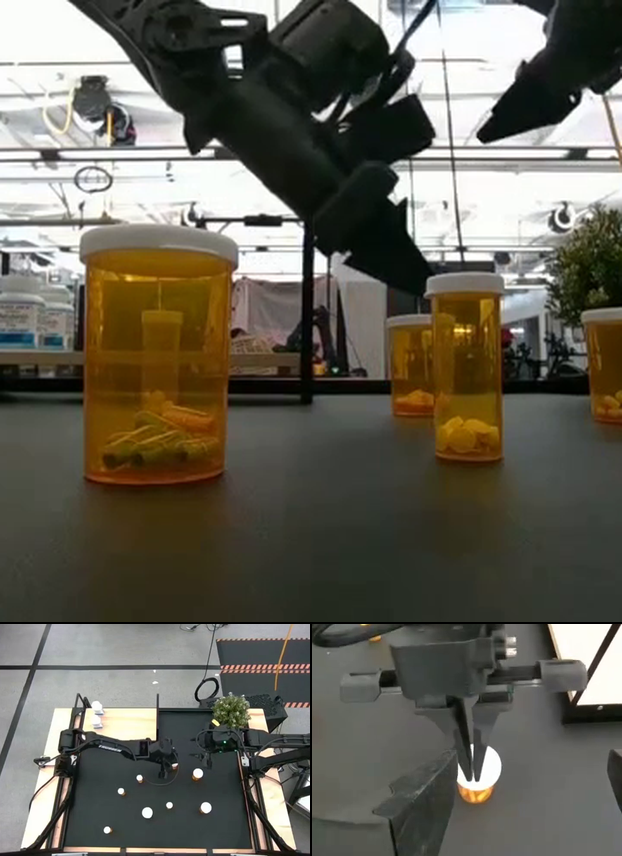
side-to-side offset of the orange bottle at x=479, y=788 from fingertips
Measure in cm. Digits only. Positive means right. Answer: -3.5
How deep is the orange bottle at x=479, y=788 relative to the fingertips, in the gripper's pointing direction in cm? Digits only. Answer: 12.5
